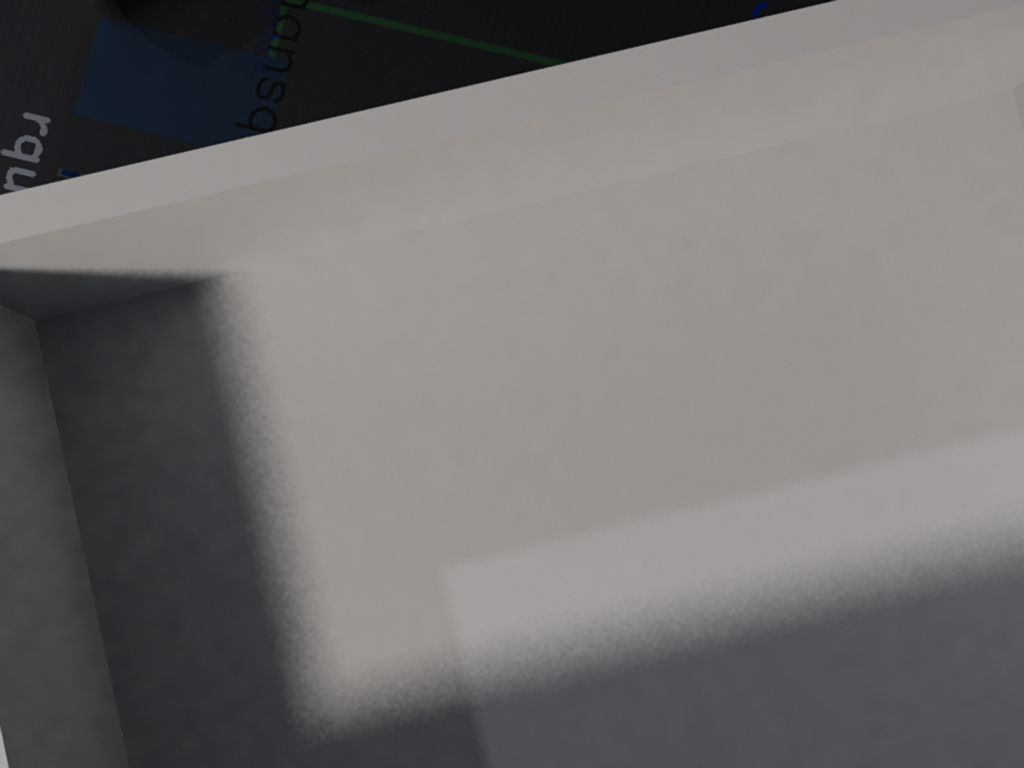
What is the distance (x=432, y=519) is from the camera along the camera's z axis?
30.7cm

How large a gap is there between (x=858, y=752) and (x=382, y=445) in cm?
11.4

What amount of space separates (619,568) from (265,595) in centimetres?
7.2

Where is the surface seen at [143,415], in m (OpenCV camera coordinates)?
(-0.075, 0.006, 0.308)

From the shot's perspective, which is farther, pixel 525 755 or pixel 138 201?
pixel 525 755

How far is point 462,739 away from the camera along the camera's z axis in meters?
0.303

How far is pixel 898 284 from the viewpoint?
311 mm

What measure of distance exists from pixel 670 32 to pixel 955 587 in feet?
0.424

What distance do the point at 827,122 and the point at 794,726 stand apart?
0.122 m

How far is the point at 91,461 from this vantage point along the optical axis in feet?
1.009

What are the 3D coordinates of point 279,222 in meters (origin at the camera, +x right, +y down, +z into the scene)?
(-0.043, -0.030, 0.276)

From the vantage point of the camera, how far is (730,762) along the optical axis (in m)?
0.302

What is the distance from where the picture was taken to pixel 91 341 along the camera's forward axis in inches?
12.20

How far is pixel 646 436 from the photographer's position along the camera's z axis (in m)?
0.308

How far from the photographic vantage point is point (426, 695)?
303 millimetres

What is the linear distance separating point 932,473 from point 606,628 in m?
0.074

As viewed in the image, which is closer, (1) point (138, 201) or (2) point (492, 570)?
(1) point (138, 201)

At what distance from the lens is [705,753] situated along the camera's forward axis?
11.91 inches

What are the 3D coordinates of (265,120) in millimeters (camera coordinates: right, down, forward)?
(-52, -55, 317)

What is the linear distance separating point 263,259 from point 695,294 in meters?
0.089
